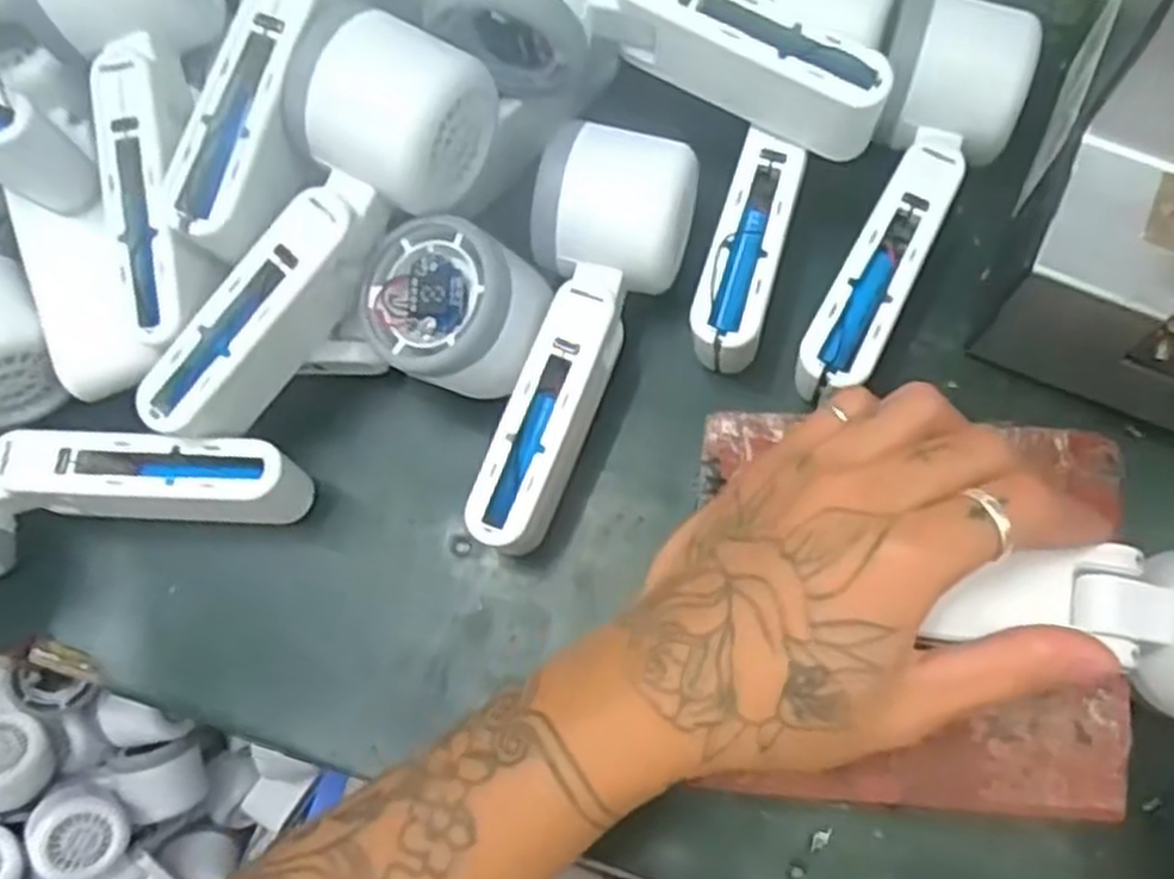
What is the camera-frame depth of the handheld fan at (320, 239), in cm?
33.3
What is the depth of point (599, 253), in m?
0.326
